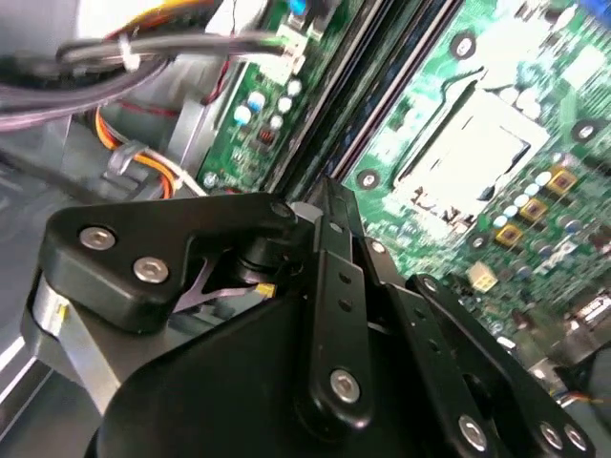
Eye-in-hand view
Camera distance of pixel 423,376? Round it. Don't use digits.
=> seven centimetres
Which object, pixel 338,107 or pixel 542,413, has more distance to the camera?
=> pixel 338,107
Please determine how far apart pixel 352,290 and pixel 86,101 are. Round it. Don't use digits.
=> eleven centimetres
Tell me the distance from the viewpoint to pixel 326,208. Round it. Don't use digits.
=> fourteen centimetres
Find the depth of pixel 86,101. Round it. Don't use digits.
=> thirteen centimetres
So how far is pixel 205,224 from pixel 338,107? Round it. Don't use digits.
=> eleven centimetres
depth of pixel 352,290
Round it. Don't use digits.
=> nine centimetres
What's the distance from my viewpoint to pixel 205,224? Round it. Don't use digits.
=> nine centimetres
